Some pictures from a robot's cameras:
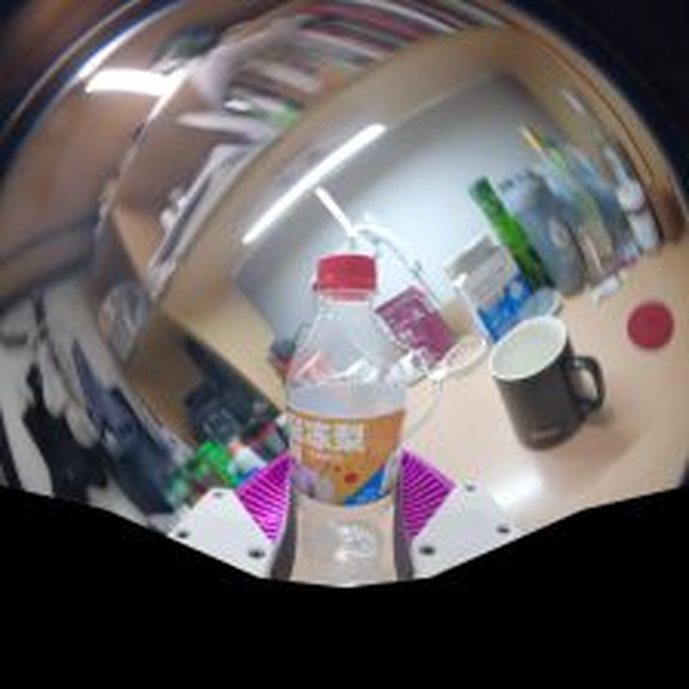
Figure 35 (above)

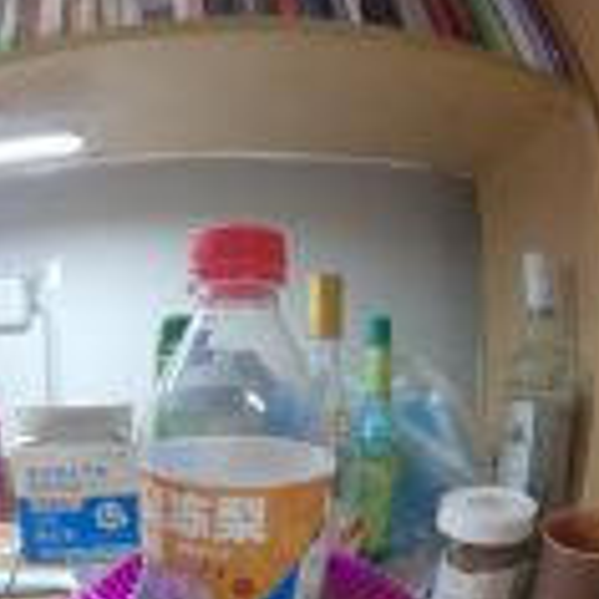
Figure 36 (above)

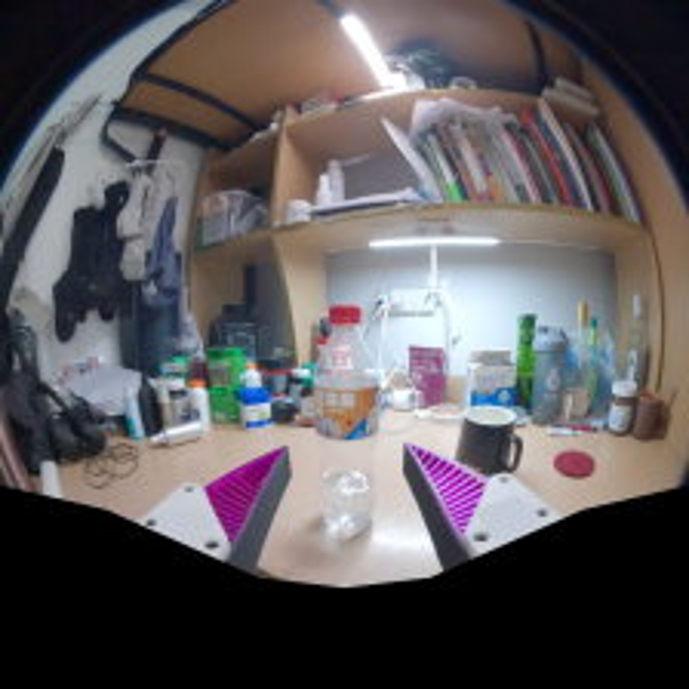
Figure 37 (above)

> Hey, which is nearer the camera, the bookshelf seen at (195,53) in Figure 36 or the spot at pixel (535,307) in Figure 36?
The bookshelf seen at (195,53) in Figure 36
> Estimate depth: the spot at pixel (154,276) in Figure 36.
645 millimeters
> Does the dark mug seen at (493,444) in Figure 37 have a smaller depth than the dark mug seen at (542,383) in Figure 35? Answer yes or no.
No
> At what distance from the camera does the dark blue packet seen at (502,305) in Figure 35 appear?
419 millimeters
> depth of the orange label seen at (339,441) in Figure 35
96 millimeters
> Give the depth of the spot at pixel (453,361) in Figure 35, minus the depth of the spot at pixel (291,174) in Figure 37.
-159 millimeters
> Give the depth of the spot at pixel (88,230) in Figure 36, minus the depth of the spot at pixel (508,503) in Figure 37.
571 millimeters
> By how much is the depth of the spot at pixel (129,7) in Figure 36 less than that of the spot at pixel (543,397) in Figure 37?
145 millimeters
